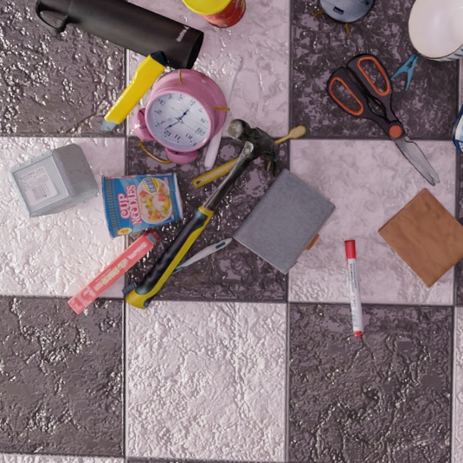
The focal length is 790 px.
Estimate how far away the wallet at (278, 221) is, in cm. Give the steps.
Edges: (311, 186), (258, 256)
Real size parallel to the image plane ≈ 13.2 cm
Apparent size = sqrt((311 - 258)^2 + (256 - 186)^2) = 88 px
Depth = focal length * real size / apparent size = 790 * 13.2 / 88 = 118.5 cm
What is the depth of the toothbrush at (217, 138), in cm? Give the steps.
Edges: (241, 57), (206, 170)
Real size parallel to the image plane ≈ 17.8 cm
Apparent size = sqrt((241 - 206)^2 + (170 - 57)^2) = 118 px
Depth = focal length * real size / apparent size = 790 * 17.8 / 118 = 119.2 cm
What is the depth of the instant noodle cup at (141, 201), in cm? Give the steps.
Edges: (103, 205), (181, 205)
Real size parallel to the image plane ≈ 11.5 cm
Apparent size = 181 - 103 = 78 px
Depth = focal length * real size / apparent size = 790 * 11.5 / 78 = 116.5 cm
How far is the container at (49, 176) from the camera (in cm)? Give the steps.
Edges: (20, 196), (89, 165)
Real size parallel to the image plane ≈ 11.1 cm
Apparent size = sqrt((89 - 20)^2 + (196 - 165)^2) = 76 px
Depth = focal length * real size / apparent size = 790 * 11.1 / 76 = 115.4 cm
